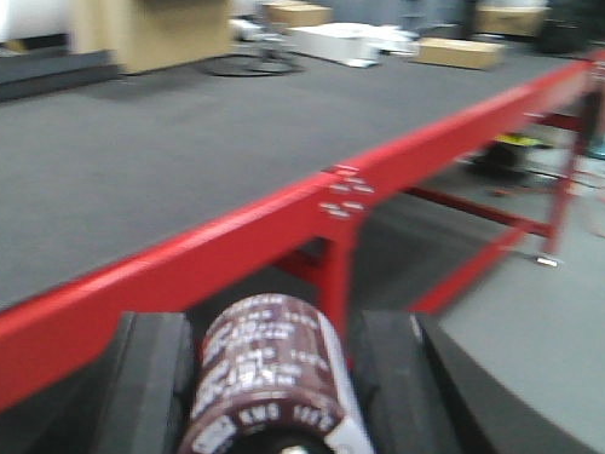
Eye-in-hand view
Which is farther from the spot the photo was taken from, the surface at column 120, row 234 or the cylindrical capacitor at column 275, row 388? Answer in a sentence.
Of the surface at column 120, row 234 and the cylindrical capacitor at column 275, row 388, the one with the larger depth is the surface at column 120, row 234.
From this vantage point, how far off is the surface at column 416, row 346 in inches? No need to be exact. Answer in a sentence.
The surface at column 416, row 346 has a depth from the camera of 4 in.
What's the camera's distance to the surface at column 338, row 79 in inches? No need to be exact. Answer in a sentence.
The camera is separated from the surface at column 338, row 79 by 57 in.
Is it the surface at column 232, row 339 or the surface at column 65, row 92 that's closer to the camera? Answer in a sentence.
Measured from the camera, the closer of the surface at column 232, row 339 and the surface at column 65, row 92 is the surface at column 232, row 339.
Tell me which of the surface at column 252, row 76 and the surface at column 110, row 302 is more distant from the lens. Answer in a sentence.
In this photo, of the surface at column 252, row 76 and the surface at column 110, row 302, the more distant one is the surface at column 252, row 76.
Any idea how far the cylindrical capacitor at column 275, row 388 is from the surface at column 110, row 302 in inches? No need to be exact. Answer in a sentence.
From the cylindrical capacitor at column 275, row 388 to the surface at column 110, row 302 it is 25 in.
